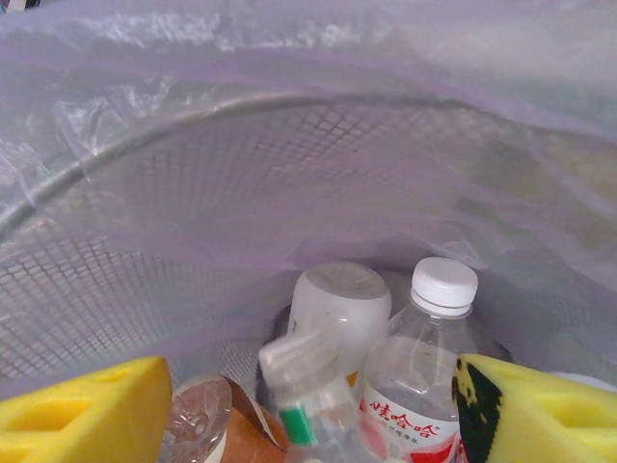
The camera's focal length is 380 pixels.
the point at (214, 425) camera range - 18.5 cm
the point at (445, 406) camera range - 19.8 cm
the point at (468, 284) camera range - 19.8 cm
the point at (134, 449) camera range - 7.6 cm
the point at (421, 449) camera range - 20.5 cm
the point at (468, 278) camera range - 20.2 cm
